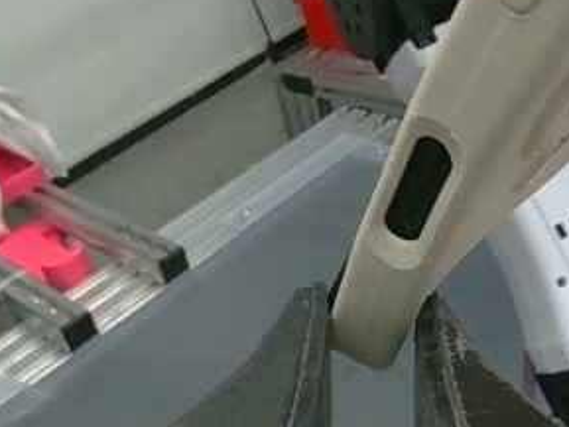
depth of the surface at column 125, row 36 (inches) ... 112.5
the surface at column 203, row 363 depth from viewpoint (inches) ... 28.9
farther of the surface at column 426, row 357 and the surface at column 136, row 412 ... surface at column 136, row 412
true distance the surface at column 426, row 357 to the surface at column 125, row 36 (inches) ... 112.6
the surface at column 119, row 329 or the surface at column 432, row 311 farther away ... surface at column 119, row 329
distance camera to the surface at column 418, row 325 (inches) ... 4.9
